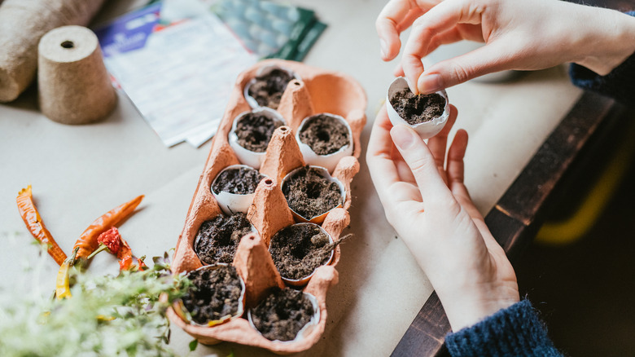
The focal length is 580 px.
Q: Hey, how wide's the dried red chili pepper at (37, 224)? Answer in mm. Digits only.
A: 14
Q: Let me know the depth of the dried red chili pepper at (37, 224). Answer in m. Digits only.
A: 0.489
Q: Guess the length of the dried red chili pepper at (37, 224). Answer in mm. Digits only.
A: 70
